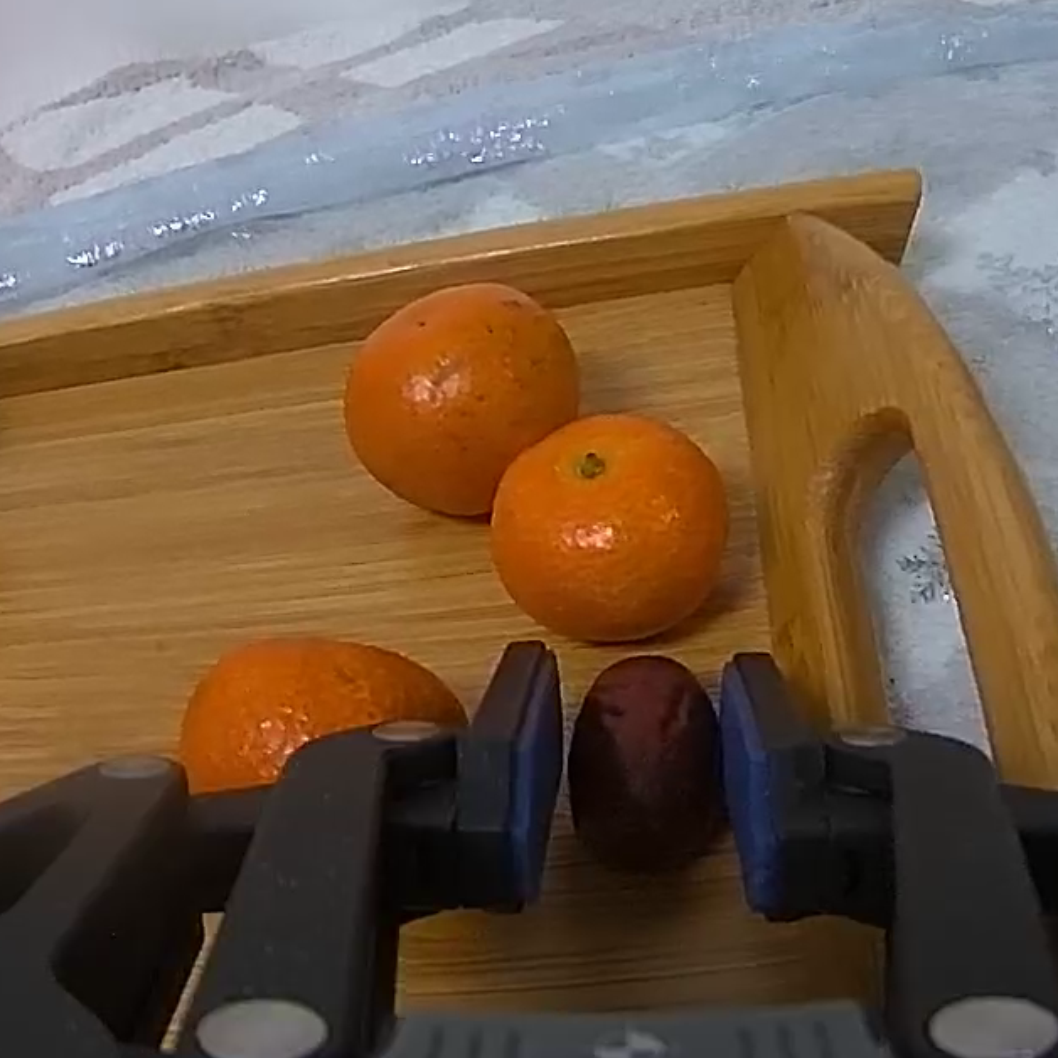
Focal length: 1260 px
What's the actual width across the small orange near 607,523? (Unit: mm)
36
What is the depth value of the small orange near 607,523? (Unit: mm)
186
